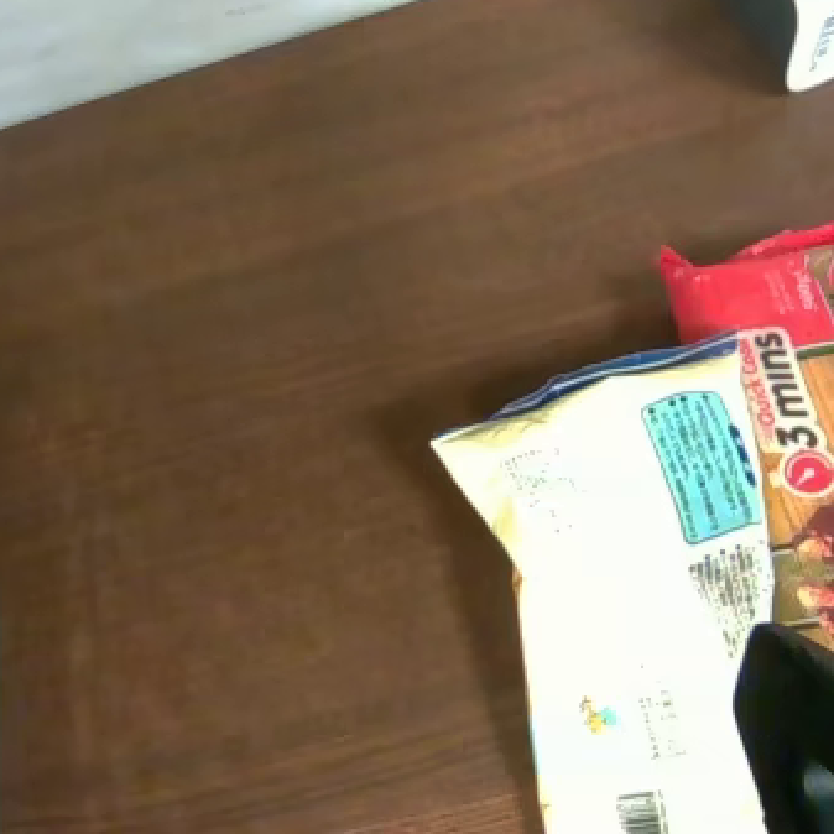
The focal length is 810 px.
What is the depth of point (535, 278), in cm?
41.1
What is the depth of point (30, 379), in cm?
43.6
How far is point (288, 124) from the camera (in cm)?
47.4
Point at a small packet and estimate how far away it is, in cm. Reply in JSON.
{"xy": [605, 473], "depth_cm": 32.6}
